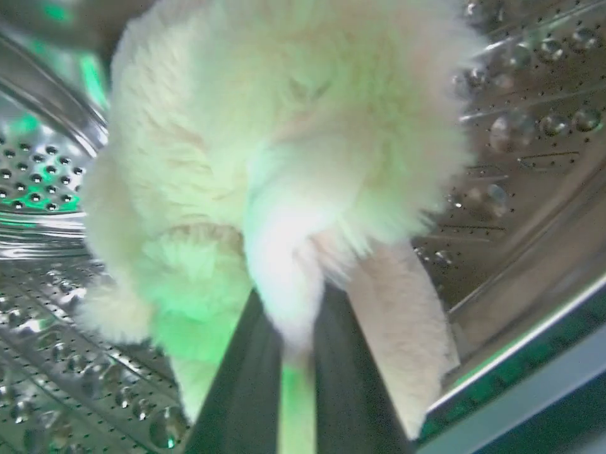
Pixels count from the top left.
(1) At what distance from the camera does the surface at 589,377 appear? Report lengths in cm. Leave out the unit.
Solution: 9.3
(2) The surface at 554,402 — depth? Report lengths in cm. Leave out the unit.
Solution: 9.9
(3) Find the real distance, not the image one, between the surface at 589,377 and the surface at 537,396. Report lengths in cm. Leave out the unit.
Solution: 1.7
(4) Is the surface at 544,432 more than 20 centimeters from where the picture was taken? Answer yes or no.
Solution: no
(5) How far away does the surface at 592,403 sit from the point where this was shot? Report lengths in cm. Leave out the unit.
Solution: 9.2
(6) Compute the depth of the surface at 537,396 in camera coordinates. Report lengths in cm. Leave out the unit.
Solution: 10.2
